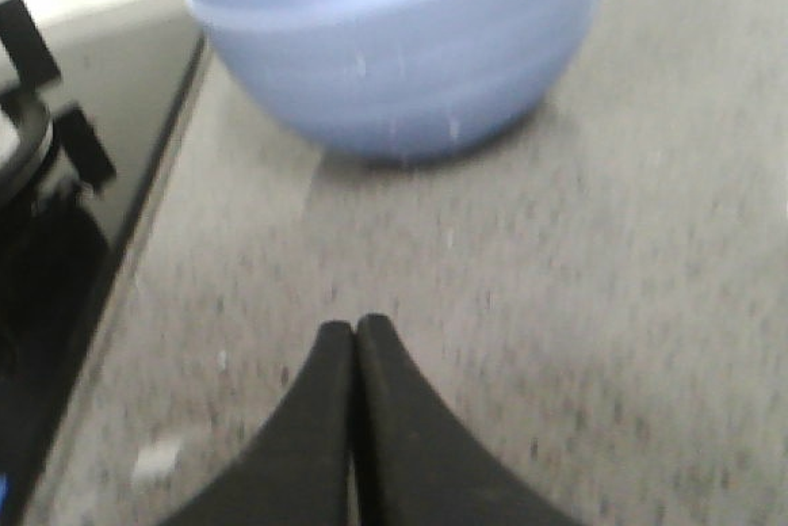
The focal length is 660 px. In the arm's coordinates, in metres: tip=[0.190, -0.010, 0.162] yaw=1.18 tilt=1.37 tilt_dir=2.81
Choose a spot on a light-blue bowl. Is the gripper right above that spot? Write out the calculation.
Light-blue bowl: pixel (404, 16)
Going straight down, the gripper lands at: (423, 507)
Error right in the picture ≈ 0.022 m (as if seen from straight overhead; perspective puts the point's pixel left of the landing spot)
Error up in the picture ≈ 0.078 m
Picture right, in the arm's axes = (cos(yaw), sin(yaw)) = (cos(1.18), sin(1.18)) = (0.381, 0.925)
Picture up, in the arm's axes = (-sin(yaw), cos(yaw)) = (-0.925, 0.381)
Move = error right · picture right + error up · picture up = 0.022 · (0.381, 0.925) + 0.078 · (-0.925, 0.381) = (-0.064, 0.050) m
Goal = tip + move = (0.190, -0.010) + (-0.064, 0.050) = (0.126, 0.040) m
Distance to move = √((-0.064)² + 0.050²) = 0.081 m
Lined up (within 0.02 m)? 0.081 ≥ 0.02, so no
